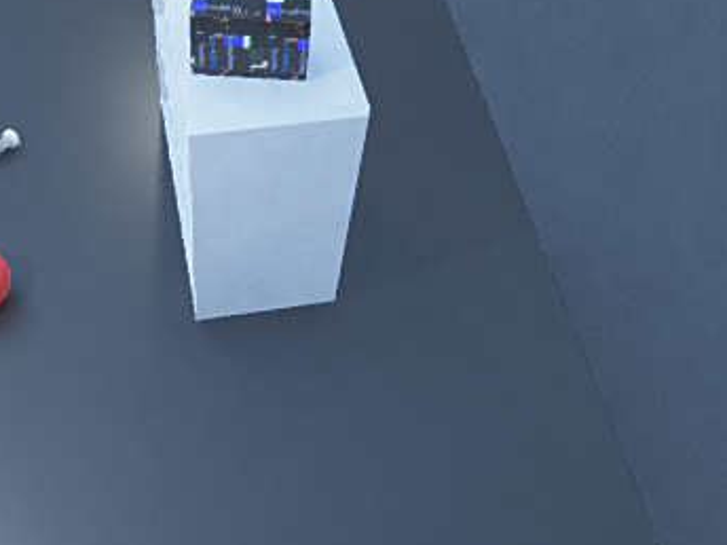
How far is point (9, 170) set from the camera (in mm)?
1188

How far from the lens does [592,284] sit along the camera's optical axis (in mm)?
1975

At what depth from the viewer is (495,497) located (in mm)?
1029

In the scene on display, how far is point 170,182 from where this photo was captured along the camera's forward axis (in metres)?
1.211

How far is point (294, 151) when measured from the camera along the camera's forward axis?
2.887 ft

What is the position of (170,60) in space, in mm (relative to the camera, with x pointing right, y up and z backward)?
(-241, 265, -1096)

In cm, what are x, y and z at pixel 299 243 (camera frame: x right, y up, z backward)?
(-7.3, 3.3, -101.7)

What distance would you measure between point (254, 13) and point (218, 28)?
0.119ft

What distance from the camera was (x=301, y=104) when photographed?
86.2 cm

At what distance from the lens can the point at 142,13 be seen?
1391 mm

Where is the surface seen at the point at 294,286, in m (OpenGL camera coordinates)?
(-0.084, -0.016, -1.090)

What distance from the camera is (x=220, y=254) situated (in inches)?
39.20

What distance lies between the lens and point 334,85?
0.882m
